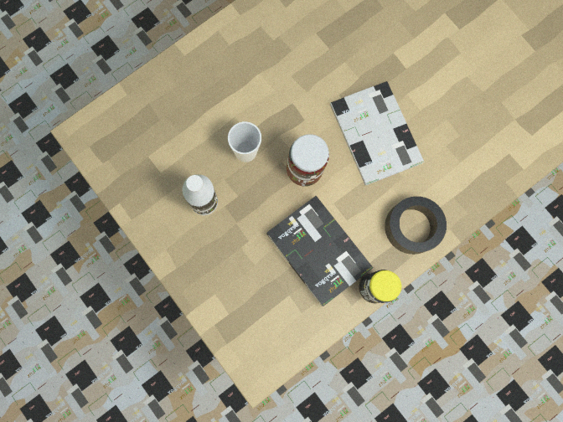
does the cup at (x=245, y=141) sit further than 50 centimeters away from the lens
A. Yes
B. No
A.
does the bottle at (x=200, y=194) sit further than 80 centimeters away from the lens
A. Yes
B. No
A.
does the jar at (x=380, y=286) sit further than 51 centimeters away from the lens
A. Yes
B. No
A.
